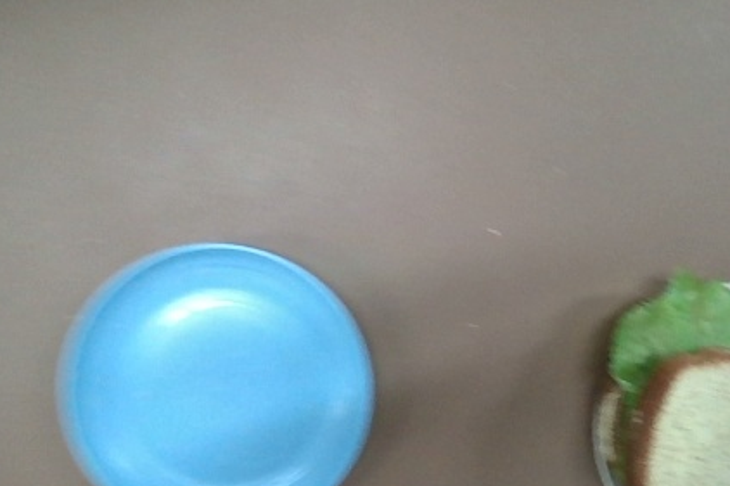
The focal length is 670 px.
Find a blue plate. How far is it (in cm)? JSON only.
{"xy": [218, 383], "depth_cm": 45.6}
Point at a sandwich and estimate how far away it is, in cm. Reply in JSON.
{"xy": [703, 388], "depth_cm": 41.6}
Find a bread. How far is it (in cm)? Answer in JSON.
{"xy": [708, 422], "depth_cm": 42.1}
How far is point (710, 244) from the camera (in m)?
0.476
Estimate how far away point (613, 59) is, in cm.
45.3
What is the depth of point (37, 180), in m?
0.435
